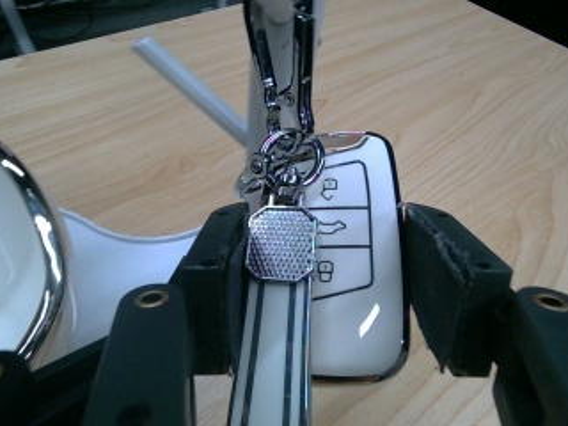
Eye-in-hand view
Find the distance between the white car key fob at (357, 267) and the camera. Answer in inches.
Its depth is about 3.8 in.

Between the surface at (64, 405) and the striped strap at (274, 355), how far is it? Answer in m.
Approximately 0.036 m.

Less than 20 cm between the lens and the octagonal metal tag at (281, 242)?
Yes.

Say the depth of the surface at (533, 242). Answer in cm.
Around 23.2 cm.

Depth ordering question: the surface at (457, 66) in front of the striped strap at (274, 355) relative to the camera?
No.

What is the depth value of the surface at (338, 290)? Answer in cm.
Its depth is about 9.5 cm.

